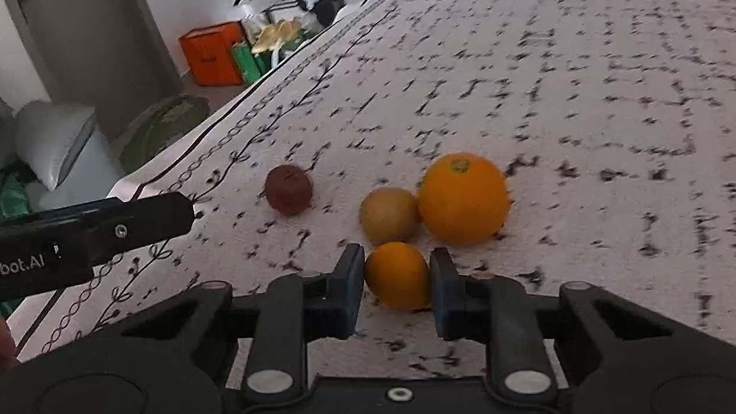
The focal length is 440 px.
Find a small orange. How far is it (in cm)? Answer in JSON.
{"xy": [395, 268], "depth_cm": 12.4}
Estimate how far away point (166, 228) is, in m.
0.15
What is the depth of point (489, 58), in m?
0.31
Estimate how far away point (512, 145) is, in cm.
21.8
